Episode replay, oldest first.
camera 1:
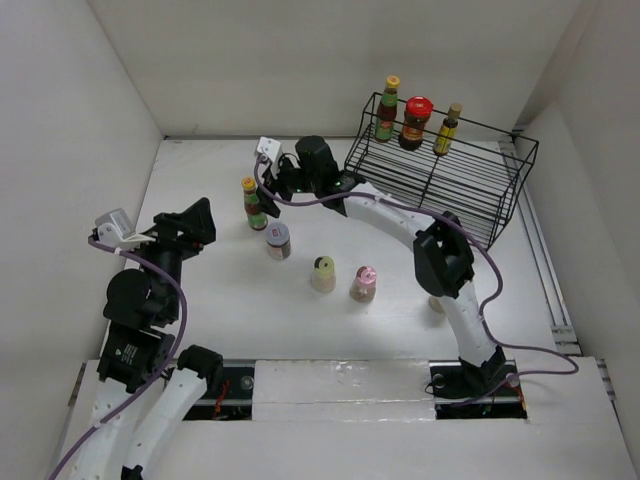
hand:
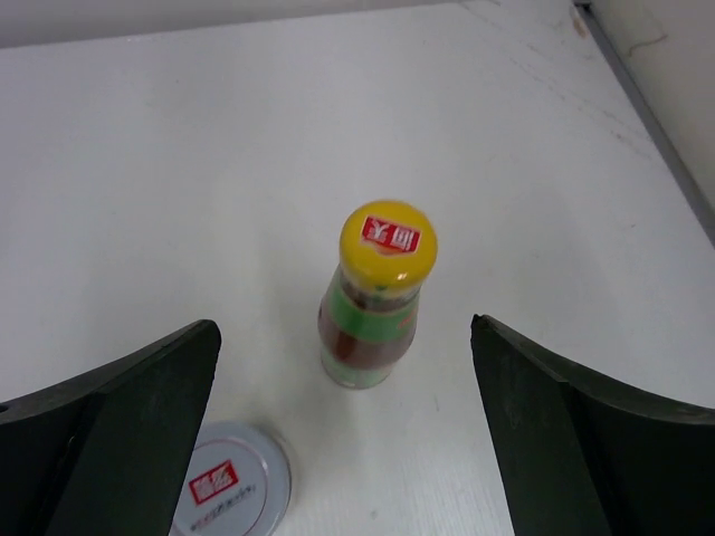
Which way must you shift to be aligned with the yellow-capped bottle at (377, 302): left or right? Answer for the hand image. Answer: I'd say right.
